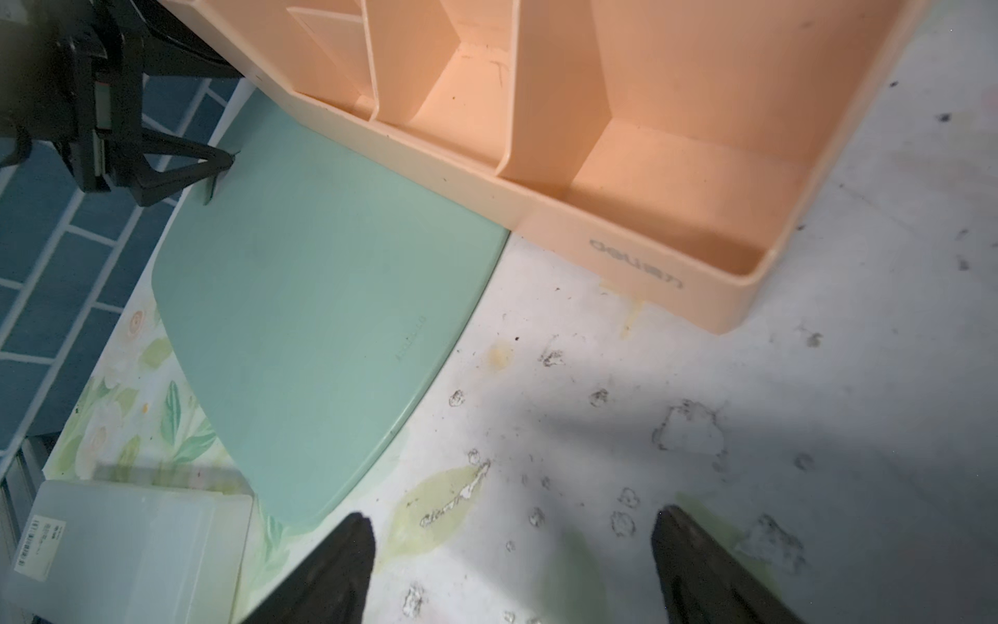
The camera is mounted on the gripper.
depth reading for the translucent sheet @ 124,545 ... 211 millimeters
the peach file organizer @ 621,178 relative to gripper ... right: 52 millimeters, then up: 71 millimeters, then forward: 97 millimeters
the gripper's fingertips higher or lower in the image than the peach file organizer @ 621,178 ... lower
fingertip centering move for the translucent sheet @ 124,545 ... left: 227 millimeters, then down: 121 millimeters
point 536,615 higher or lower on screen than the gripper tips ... lower
